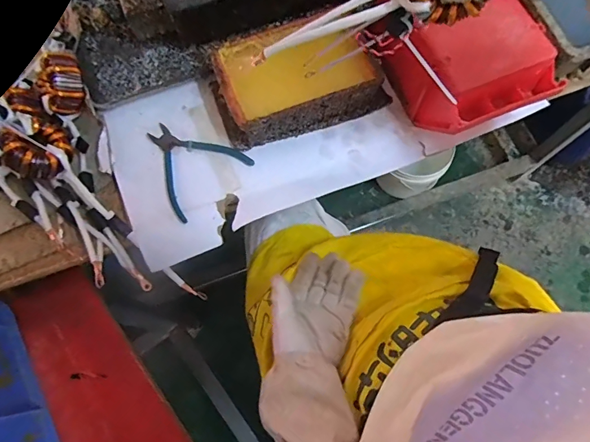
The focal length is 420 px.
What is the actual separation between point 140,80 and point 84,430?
19.40 inches

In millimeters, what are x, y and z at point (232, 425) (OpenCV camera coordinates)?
(-148, 482, 986)

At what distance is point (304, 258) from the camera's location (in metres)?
0.526

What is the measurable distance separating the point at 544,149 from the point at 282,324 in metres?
1.129

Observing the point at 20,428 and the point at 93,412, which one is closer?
the point at 20,428

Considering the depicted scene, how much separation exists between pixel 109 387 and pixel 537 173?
4.690ft

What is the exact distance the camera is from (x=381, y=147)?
0.582 m

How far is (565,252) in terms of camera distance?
1347mm

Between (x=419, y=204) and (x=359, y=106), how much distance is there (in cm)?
73.6

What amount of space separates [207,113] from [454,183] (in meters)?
0.875

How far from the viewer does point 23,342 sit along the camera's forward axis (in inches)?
22.55

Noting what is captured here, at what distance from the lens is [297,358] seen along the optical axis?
1.459ft

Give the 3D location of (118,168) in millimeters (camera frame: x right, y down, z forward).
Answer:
(-242, -72, 572)

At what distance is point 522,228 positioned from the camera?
135.8 cm

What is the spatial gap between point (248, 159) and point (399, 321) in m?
0.291

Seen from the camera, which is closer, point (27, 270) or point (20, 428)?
point (20, 428)

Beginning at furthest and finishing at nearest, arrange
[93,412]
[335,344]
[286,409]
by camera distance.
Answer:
[93,412]
[335,344]
[286,409]

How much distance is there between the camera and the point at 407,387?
15.13 inches

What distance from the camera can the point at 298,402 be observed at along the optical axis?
41.0 cm

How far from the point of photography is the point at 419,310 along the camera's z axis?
0.446 m

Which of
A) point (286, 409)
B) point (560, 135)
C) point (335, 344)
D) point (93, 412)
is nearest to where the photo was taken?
point (286, 409)

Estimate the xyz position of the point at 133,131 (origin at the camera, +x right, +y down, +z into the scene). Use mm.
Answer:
(-228, -126, 591)
